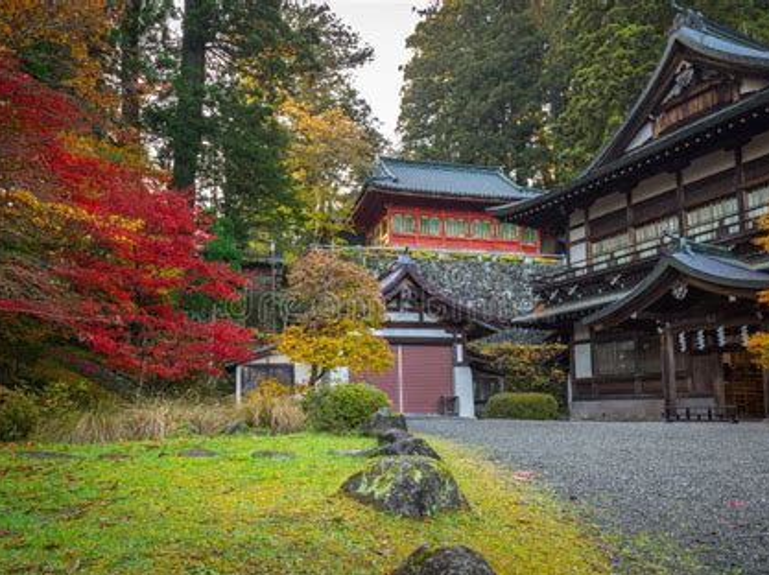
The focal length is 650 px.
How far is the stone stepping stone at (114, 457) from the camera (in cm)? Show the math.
Opposite edges: (99, 456), (130, 456)
Physical size ≈ 34.8 cm
Size in pixels = 130 - 99 = 31 px
Depth = focal length * physical size / size in pixels = 650 * 34.8 / 31 = 729.7 cm
